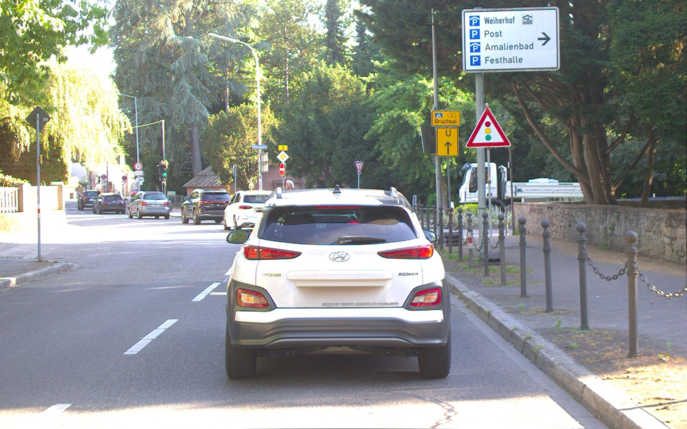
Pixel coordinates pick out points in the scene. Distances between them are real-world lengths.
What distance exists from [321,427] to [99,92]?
3589 centimetres

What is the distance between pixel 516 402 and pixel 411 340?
0.90m

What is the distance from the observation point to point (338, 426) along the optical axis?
8.03 metres

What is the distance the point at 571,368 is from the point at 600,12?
2108 centimetres

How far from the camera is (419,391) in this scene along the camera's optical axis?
9473 millimetres

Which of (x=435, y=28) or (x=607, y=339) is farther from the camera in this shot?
(x=435, y=28)

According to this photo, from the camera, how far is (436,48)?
35.2 metres

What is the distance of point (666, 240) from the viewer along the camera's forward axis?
2159 centimetres

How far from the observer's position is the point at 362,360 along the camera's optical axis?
1014cm

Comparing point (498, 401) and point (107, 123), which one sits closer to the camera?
point (498, 401)

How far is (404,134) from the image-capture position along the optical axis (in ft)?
221

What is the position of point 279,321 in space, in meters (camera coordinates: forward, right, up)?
(9.28, -0.47, -0.84)

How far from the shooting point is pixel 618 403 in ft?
27.5

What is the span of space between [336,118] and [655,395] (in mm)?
62317

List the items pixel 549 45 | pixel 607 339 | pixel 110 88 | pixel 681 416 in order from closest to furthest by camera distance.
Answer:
pixel 681 416
pixel 607 339
pixel 549 45
pixel 110 88

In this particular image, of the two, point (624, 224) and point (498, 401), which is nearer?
point (498, 401)

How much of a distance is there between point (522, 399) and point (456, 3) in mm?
22285

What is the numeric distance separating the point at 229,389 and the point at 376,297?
4.48 ft

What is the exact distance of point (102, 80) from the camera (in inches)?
1655

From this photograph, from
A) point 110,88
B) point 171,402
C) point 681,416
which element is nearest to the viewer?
point 681,416

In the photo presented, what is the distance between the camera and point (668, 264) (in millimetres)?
20787

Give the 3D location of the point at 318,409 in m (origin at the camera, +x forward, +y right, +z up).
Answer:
(8.66, -0.16, -1.40)

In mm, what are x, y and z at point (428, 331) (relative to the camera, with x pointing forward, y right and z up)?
(9352, 662, -924)
